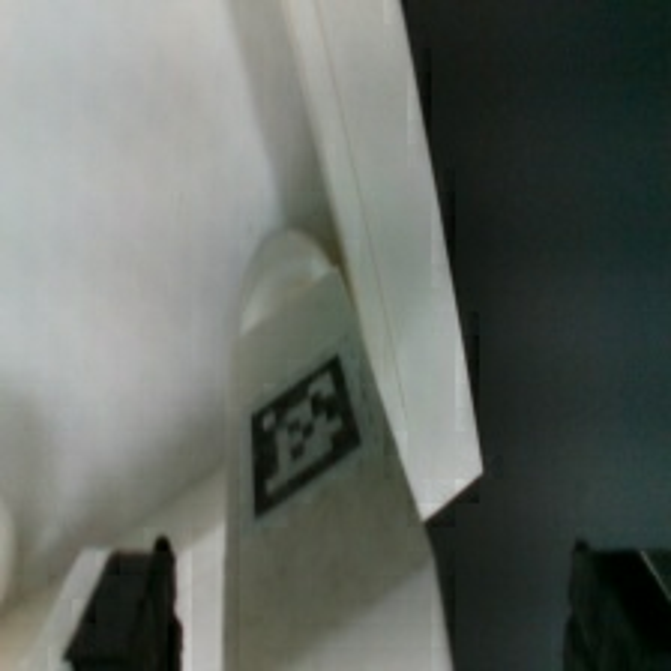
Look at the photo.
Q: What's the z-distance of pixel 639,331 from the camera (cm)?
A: 18.7 cm
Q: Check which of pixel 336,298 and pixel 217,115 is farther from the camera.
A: pixel 217,115
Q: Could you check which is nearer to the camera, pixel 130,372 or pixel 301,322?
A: pixel 301,322
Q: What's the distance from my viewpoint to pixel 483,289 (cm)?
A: 17.2 cm
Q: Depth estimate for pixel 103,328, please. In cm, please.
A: 14.9 cm
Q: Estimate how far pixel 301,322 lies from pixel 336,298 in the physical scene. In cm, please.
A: 0.9 cm
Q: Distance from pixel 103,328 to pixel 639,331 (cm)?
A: 19.6 cm
